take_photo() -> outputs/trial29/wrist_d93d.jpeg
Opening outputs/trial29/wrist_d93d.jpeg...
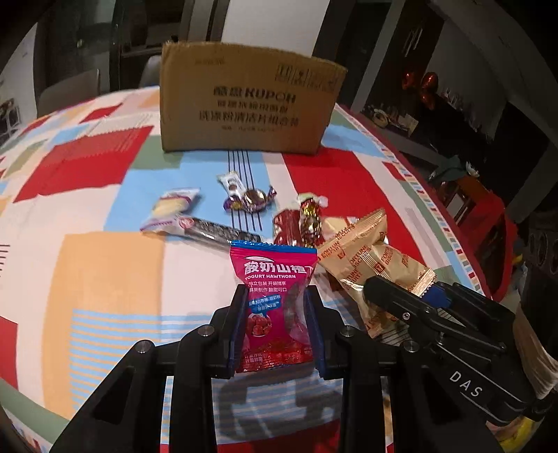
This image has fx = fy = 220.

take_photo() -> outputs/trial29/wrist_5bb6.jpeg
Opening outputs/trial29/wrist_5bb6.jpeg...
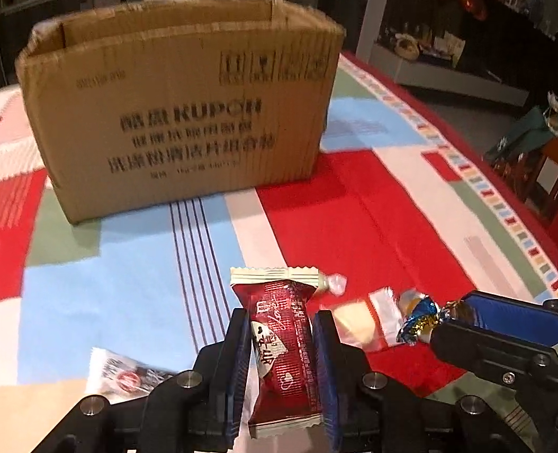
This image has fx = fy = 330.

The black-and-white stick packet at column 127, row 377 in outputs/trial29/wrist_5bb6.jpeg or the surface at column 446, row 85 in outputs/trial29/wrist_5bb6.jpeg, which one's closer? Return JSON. {"answer": "black-and-white stick packet at column 127, row 377 in outputs/trial29/wrist_5bb6.jpeg"}
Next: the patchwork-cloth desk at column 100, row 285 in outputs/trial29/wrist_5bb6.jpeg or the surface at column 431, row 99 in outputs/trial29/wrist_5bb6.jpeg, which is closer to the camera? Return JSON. {"answer": "patchwork-cloth desk at column 100, row 285 in outputs/trial29/wrist_5bb6.jpeg"}
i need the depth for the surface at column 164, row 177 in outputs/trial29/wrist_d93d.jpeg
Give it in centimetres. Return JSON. {"answer_cm": 22.0}
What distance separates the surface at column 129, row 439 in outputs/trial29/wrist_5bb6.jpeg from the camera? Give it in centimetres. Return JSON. {"answer_cm": 6.3}
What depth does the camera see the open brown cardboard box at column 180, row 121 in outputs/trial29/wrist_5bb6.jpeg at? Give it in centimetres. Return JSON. {"answer_cm": 21.3}
